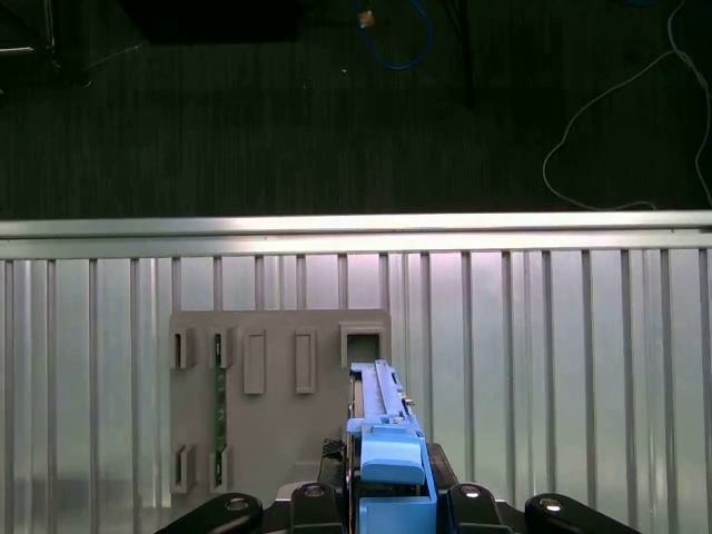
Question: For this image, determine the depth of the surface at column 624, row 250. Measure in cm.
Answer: about 43.3 cm

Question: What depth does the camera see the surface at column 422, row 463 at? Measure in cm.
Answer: about 11.9 cm

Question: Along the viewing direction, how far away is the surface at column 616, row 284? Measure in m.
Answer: about 0.431 m

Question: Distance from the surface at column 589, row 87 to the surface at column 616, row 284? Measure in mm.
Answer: about 1087 mm

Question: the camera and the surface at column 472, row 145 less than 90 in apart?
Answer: yes

